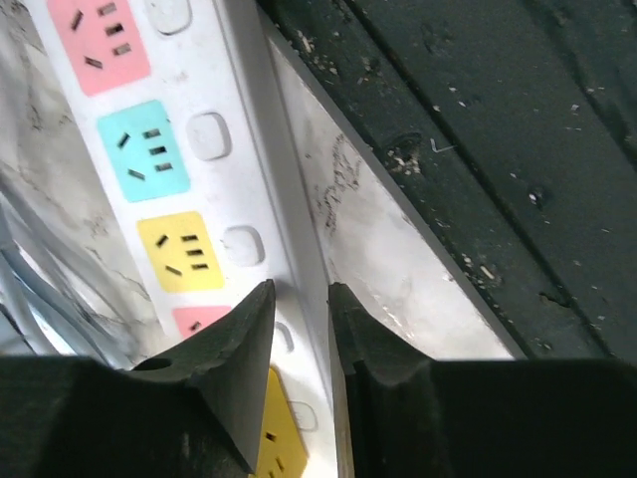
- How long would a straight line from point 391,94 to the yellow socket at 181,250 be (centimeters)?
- Looks like 10.6 centimeters.
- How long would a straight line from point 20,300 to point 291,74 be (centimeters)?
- Looks like 24.3 centimeters.
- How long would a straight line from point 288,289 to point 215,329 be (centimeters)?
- Looks like 5.5 centimeters.
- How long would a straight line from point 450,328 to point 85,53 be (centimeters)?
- Looks like 17.9 centimeters.
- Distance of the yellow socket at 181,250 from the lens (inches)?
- Around 6.3 inches.
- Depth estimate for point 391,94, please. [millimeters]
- 157 millimeters from the camera.
